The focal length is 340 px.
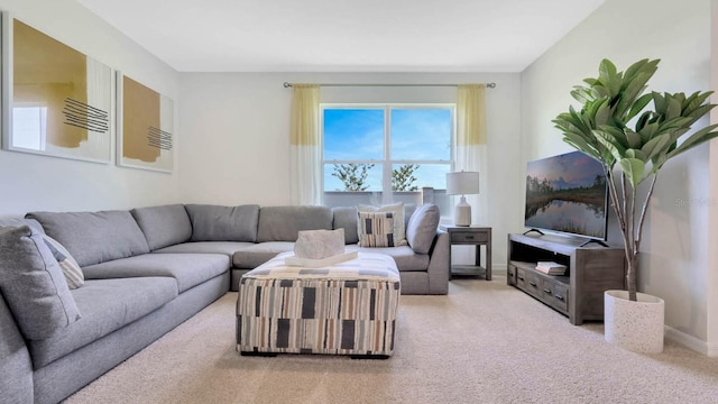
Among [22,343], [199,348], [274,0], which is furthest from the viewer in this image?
[274,0]

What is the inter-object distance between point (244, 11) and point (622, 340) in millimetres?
3578

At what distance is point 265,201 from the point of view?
4.19 metres

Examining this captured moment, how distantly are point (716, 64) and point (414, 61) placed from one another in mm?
2514

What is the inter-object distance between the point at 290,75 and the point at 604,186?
3435mm

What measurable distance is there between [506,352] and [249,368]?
1427 millimetres

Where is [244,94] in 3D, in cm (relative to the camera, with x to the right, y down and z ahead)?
(-141, -132, 417)

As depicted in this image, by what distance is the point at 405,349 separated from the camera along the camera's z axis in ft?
6.51

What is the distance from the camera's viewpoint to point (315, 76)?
415 cm

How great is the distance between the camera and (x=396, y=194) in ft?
14.0

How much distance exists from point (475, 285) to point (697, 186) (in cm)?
194

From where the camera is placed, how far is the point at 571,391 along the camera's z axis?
155 cm

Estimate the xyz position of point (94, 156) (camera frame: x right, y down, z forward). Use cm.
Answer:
(-220, -38, 282)

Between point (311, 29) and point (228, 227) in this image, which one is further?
point (228, 227)

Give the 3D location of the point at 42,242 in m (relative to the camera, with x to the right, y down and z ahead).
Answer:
(-1.34, 0.17, 1.44)

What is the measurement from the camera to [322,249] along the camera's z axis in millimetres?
2195

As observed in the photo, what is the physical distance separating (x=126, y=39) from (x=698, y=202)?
4.65 metres

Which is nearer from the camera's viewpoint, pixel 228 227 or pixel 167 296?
pixel 167 296

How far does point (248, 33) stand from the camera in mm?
3184

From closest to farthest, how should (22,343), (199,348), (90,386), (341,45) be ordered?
(22,343), (90,386), (199,348), (341,45)

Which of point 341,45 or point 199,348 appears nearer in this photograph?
point 199,348

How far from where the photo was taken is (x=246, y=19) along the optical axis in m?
2.95

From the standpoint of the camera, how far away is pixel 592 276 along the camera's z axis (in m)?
2.37
